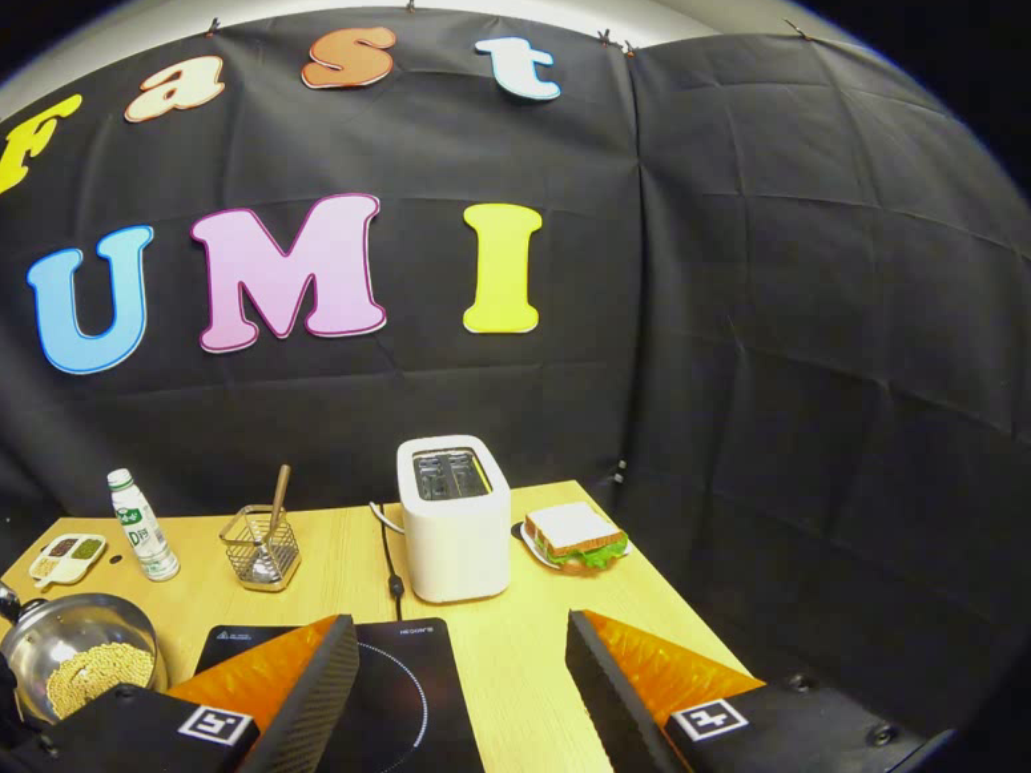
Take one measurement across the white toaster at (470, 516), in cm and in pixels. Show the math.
Real size: about 12.1 cm
Edges: (403, 523), (510, 512)
Size in the image = sqrt((510 - 403)^2 + (523 - 512)^2) = 108 px
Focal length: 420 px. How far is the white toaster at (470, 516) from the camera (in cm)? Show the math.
Depth = focal length * real size / size in the image = 420 * 12.1 / 108 = 47.1 cm
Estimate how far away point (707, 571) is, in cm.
85.4
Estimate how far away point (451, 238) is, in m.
0.782
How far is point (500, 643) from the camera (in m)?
0.431
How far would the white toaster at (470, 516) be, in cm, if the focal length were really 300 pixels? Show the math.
Depth = focal length * real size / size in the image = 300 * 12.1 / 108 = 33.6 cm
